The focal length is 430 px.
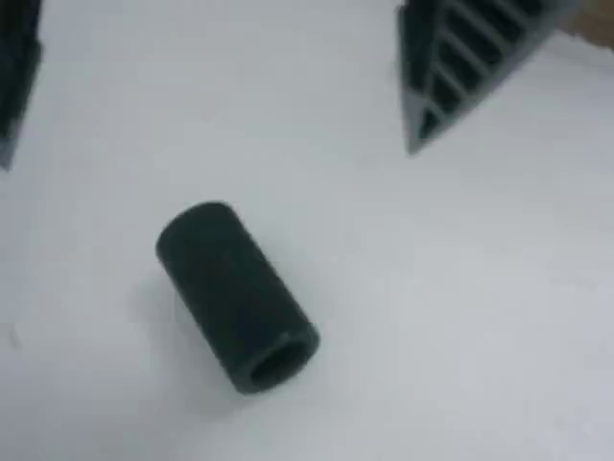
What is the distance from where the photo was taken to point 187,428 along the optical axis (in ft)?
0.740

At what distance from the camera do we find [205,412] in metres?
0.224

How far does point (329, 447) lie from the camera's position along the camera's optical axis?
235 mm

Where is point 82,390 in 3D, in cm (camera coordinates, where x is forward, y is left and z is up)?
(22.4, 12.1, -8.2)

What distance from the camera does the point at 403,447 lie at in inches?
9.60

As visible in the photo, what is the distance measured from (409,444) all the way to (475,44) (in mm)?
236

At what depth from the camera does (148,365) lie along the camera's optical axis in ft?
0.720

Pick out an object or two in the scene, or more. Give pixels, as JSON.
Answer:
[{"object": "black sleeve", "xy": [235, 294]}]

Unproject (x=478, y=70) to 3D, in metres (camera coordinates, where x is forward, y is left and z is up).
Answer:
(0.062, -0.023, 0.023)

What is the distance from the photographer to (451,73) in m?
0.064

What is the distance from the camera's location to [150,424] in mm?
225

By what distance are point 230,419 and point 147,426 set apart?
0.044 m

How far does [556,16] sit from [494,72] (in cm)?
1.1

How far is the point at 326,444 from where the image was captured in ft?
0.766
